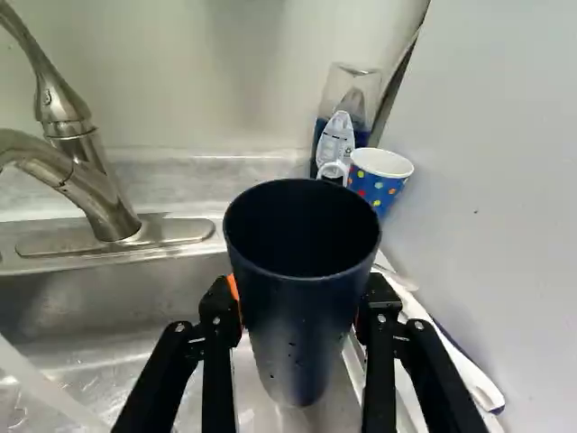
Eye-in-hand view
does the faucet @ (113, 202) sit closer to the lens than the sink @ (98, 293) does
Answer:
yep
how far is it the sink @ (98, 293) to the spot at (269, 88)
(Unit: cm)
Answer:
Roughly 40.0cm in a straight line.
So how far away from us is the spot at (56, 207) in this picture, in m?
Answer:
Somewhere near 0.337m.
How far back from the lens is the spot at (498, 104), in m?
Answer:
Approximately 0.202m.
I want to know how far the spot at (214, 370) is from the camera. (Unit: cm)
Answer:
Approximately 9.7cm.
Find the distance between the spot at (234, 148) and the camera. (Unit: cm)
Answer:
Roughly 38.3cm.
